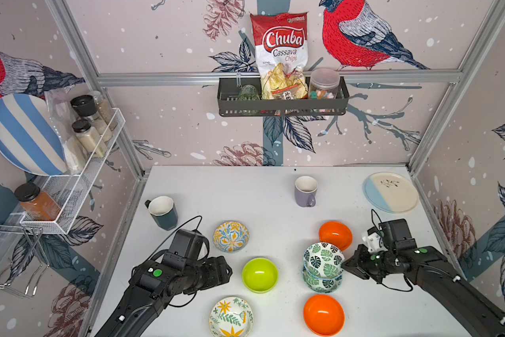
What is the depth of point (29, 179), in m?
0.713
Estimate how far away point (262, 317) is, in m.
0.850
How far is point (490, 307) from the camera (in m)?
0.472
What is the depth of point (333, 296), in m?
0.859
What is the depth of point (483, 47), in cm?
85.7
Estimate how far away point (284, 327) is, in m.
0.814
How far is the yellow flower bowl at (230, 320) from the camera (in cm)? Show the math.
Physical span ≈ 12.1 cm
Endpoints: (211, 310), (250, 329)
Span in pixels = sqrt((250 - 211)^2 + (329 - 310)^2) = 43 px
Focal length ≈ 290 px
Depth = focal length * physical span / span in pixels = 290 * 12.1 / 43 = 81.6 cm
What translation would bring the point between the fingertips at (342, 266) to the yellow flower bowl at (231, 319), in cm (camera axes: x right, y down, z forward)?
-32.1, 15.1, -0.7
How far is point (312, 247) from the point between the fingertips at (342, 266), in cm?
10.2
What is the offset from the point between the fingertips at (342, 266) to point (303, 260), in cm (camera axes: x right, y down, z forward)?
-11.1, -1.4, 1.8
